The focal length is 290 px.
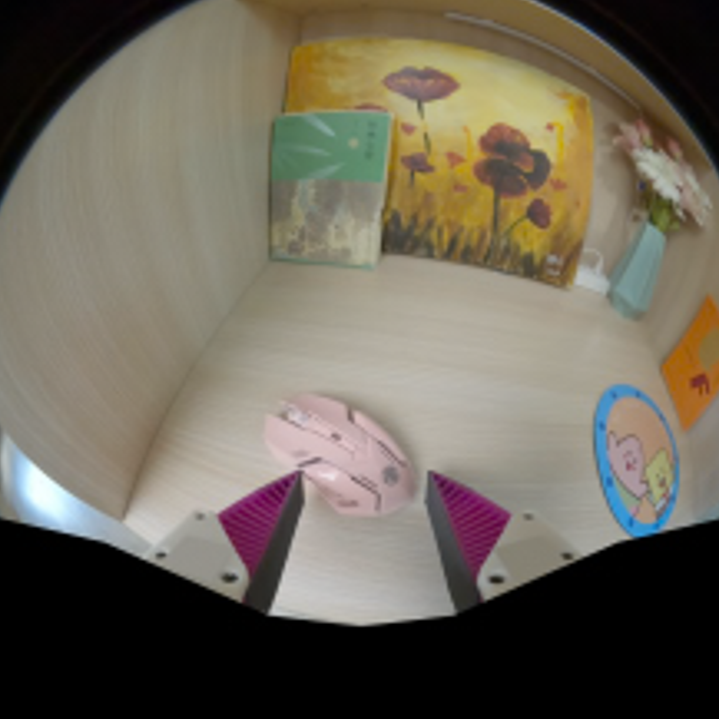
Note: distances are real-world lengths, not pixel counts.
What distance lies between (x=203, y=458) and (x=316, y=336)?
0.17m

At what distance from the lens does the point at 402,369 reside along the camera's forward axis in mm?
281

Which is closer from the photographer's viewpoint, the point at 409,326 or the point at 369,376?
the point at 369,376

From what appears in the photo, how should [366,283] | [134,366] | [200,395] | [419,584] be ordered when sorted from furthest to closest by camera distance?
[366,283]
[200,395]
[134,366]
[419,584]

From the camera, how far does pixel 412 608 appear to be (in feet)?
0.45

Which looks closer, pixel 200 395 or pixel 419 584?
pixel 419 584

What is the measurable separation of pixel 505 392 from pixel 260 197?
0.40 m

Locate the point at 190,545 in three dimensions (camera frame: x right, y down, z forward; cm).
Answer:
(-5.9, 6.4, 7.1)

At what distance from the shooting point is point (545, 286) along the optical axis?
1.316ft

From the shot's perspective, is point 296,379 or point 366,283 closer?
point 296,379

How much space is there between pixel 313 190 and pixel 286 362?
9.70 inches

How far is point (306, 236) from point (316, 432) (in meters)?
0.30

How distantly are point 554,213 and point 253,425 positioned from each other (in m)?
0.49

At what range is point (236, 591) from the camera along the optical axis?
0.06 meters

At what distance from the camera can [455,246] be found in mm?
401

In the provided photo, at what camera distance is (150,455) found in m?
0.21

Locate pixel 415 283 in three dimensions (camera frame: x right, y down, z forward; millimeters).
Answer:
(77, -105, 384)

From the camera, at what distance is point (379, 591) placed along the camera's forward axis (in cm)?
14.7

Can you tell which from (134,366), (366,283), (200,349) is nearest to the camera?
(134,366)

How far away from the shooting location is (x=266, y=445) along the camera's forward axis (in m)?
0.22

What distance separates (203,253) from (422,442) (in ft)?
0.94

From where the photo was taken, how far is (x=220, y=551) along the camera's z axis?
7.2 cm

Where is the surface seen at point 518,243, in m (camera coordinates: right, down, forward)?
(0.244, -0.180, 0.372)
